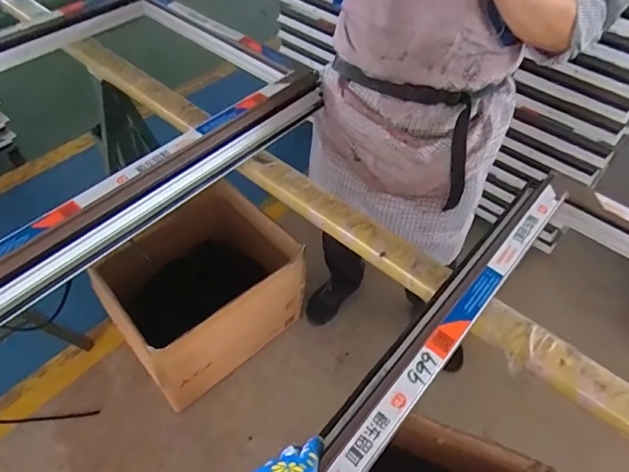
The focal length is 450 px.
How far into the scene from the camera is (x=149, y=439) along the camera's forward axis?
1.286m

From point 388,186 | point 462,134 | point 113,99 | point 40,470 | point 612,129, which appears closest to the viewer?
point 462,134

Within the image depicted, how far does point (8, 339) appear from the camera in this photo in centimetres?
126.0

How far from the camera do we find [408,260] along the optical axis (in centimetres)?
70.3

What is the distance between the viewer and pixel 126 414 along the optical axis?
1336mm

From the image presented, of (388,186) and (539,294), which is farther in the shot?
(539,294)

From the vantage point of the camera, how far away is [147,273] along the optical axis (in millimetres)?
1421

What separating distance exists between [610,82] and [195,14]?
1103 mm

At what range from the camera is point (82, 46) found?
1053 millimetres

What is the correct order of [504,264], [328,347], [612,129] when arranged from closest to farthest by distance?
[504,264]
[612,129]
[328,347]

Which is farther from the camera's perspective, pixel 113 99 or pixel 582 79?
pixel 582 79

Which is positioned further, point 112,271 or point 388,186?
point 112,271

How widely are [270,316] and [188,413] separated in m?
0.383

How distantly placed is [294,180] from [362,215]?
0.133m

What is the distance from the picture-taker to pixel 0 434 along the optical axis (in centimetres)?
126.4

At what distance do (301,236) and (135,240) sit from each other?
56.1 cm

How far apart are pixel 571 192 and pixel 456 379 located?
94.8 cm

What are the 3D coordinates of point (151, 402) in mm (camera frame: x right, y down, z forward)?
(-501, 509, 1356)

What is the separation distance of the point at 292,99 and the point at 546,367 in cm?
61.3

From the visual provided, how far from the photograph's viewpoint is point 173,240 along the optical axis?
1.422 meters

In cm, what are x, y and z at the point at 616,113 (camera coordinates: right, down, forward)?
(83.1, -33.9, 130.3)

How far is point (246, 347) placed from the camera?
54.54 inches

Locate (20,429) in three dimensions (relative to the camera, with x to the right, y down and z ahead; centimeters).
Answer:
(-86.0, 56.6, 126.9)
